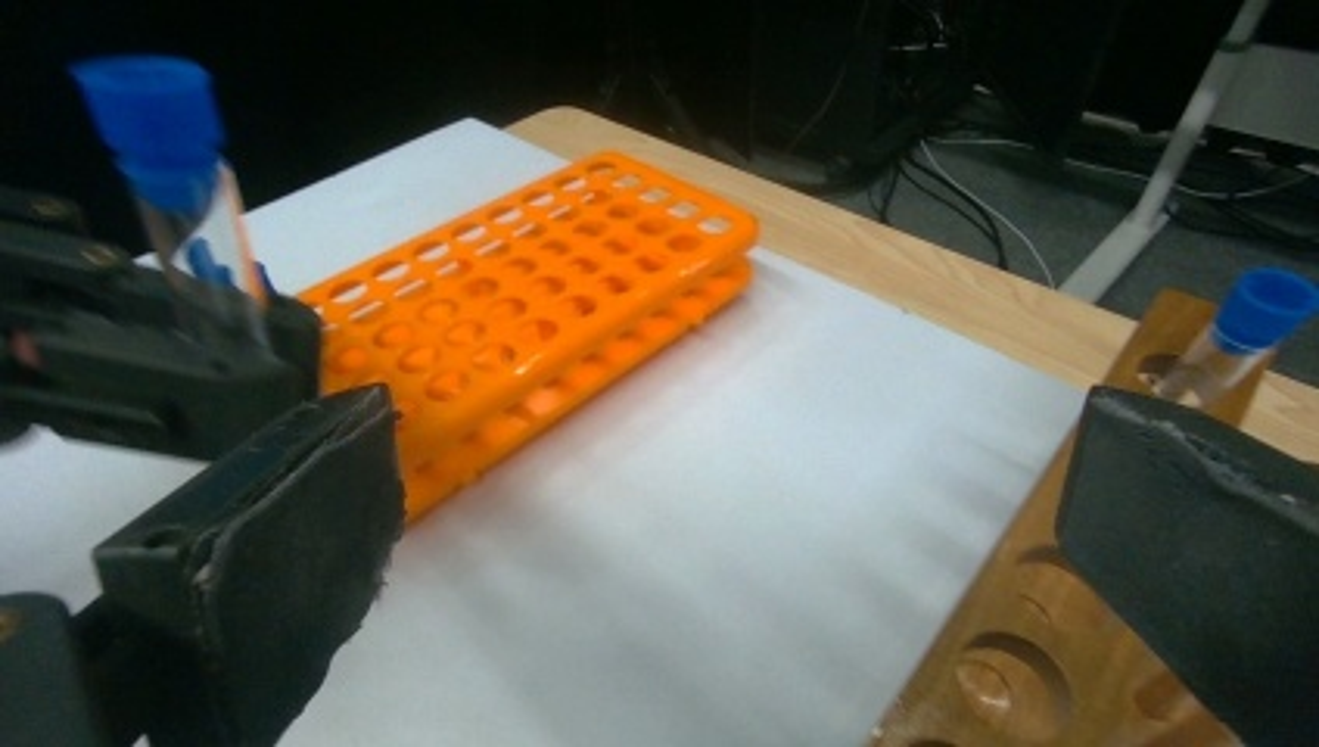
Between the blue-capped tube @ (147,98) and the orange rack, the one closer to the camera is the blue-capped tube.
